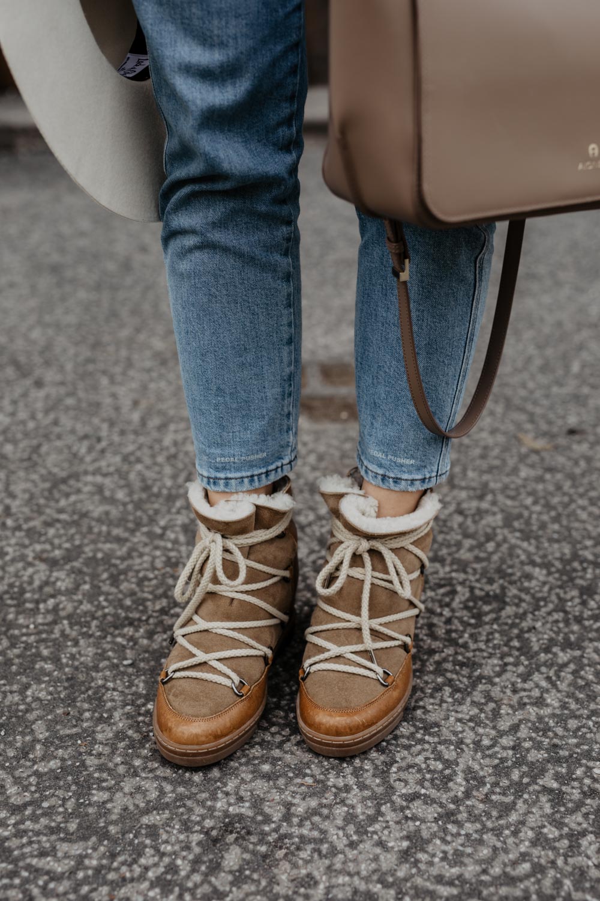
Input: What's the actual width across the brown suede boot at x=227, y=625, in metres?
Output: Roughly 0.097 m.
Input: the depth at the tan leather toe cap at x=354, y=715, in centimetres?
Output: Roughly 121.5 cm.
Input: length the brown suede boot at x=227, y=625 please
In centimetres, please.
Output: Roughly 27.6 cm.
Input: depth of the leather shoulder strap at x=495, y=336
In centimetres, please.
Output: Roughly 124.6 cm.
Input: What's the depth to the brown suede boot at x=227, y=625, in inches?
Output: Roughly 49.7 in.
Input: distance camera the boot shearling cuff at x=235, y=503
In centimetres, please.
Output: Roughly 125.1 cm.
